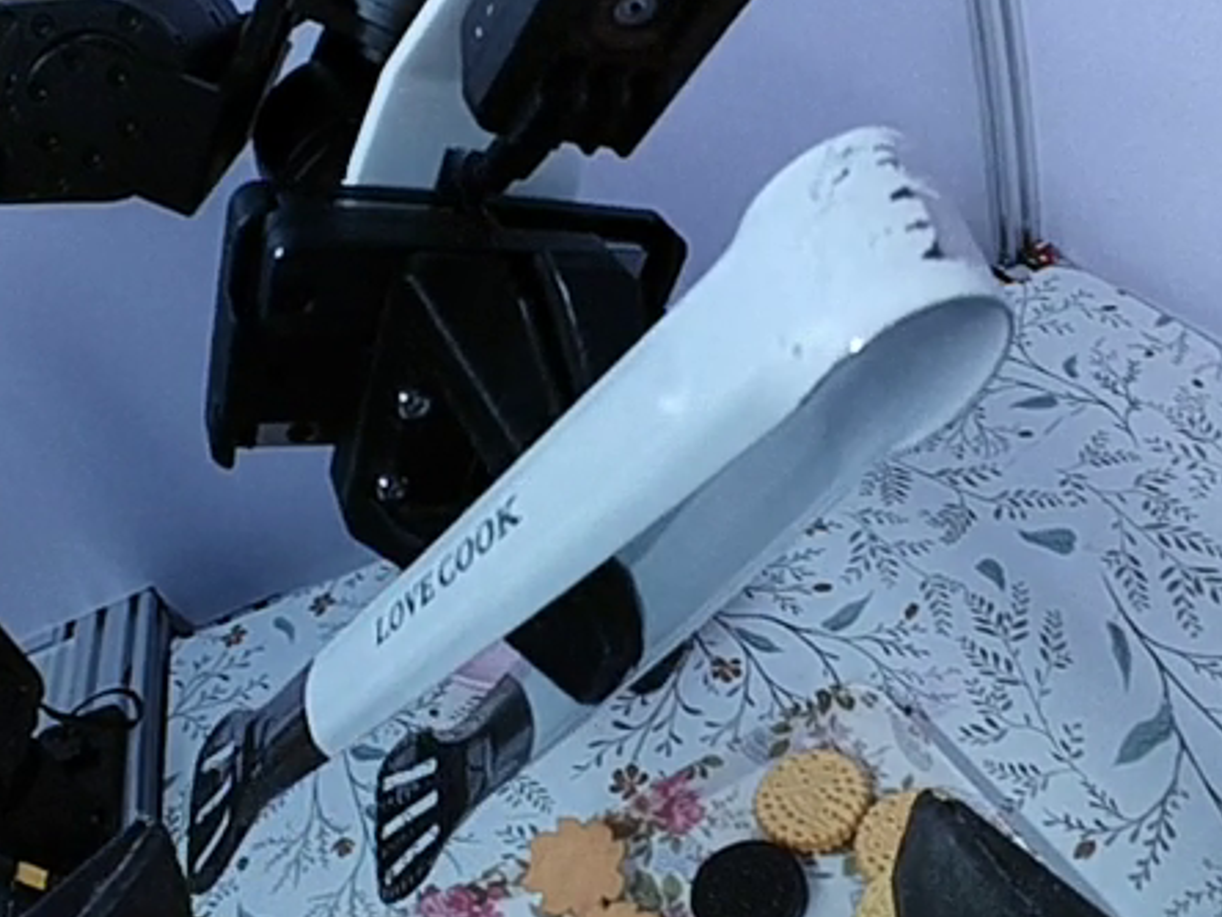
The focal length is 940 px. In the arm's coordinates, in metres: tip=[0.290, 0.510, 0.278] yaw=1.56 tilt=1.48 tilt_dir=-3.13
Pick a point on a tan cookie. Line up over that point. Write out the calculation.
Tan cookie: at (816, 794)
Going straight down, the gripper lands: below the image
Gap right in the image ≈ 0.043 m
Gap up in the image ≈ 0.162 m
Image right, in the arm's axes = (cos(yaw), sin(yaw)) = (cos(1.56), sin(1.56)) = (0.011, 1.000)
Image up, in the arm's axes = (-sin(yaw), cos(yaw)) = (-1.000, 0.011)
Move = gap right × image right + gap up × image up = 0.043 × (0.011, 1.000) + 0.162 × (-1.000, 0.011) = (-0.162, 0.045) m
Target = tip + move = (0.290, 0.510) + (-0.162, 0.045) = (0.128, 0.555) m
Distance to move = √((-0.162)² + 0.045²) = 0.168 m
Lined up before moving (within 0.02 m)? 0.168 ≥ 0.02, so no
